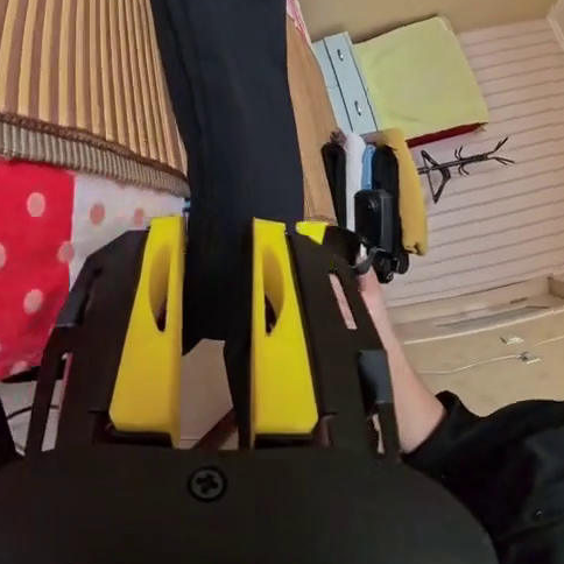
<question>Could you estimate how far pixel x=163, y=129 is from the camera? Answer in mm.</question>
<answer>Its depth is about 171 mm.</answer>
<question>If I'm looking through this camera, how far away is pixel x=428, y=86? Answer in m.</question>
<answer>The depth is 2.201 m.</answer>
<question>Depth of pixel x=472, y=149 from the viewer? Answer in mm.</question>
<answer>Roughly 2473 mm from the viewpoint.</answer>
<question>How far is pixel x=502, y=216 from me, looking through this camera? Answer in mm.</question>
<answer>Roughly 2532 mm from the viewpoint.</answer>
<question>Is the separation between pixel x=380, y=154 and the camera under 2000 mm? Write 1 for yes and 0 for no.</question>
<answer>1</answer>
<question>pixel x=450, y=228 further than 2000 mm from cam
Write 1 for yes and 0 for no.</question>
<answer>1</answer>
